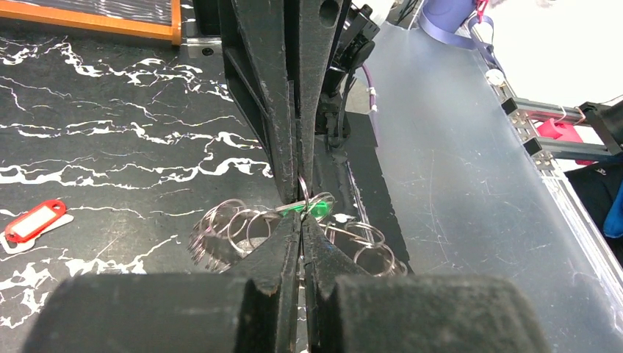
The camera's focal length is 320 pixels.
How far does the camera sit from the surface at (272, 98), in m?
0.127 metres

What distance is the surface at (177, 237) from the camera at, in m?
0.327 metres

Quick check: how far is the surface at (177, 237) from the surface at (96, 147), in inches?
5.3 inches

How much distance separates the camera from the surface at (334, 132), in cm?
46.2 centimetres

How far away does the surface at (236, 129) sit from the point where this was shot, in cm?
41.9 centimetres

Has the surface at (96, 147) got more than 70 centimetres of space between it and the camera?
nope

